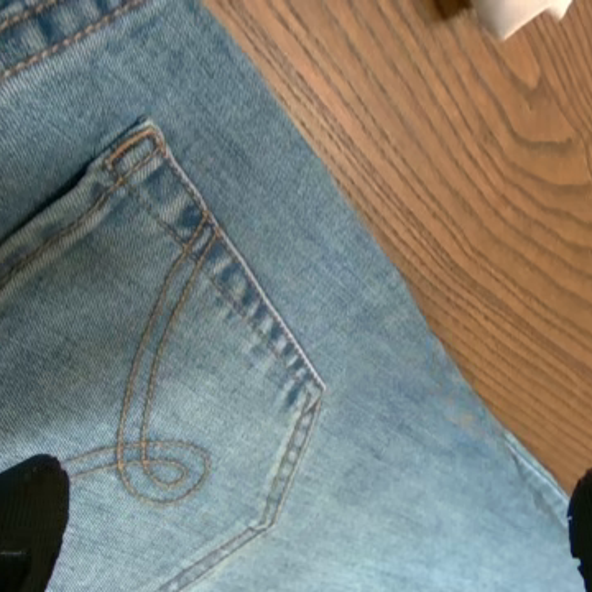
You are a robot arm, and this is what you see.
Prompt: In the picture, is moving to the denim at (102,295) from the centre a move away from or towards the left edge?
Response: towards

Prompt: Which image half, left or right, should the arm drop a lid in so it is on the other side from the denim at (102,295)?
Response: right

